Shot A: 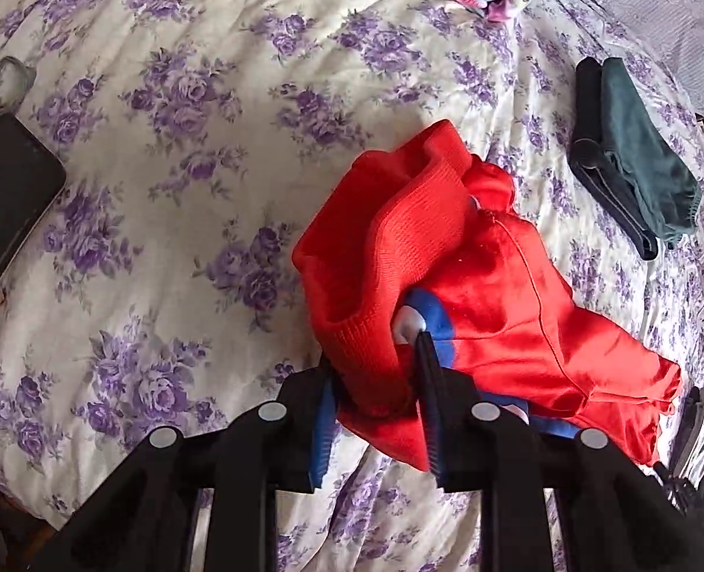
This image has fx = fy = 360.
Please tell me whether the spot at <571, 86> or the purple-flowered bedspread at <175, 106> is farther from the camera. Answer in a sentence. The spot at <571, 86> is the more distant one.
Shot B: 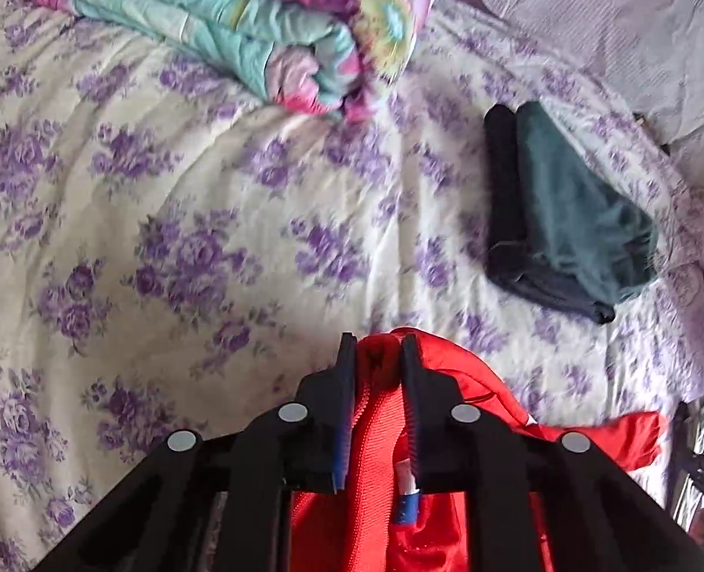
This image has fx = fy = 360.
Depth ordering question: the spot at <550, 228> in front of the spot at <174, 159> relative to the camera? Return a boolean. false
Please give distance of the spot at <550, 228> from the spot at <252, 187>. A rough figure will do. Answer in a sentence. It comes to 27 centimeters.
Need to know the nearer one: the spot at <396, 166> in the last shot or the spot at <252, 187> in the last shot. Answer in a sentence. It's the spot at <252, 187> in the last shot.
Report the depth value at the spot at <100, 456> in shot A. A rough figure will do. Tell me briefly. About 13 centimeters from the camera.
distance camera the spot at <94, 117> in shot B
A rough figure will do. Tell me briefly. 18 centimeters from the camera.
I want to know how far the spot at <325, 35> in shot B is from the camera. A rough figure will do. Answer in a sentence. The depth is 21 centimeters.
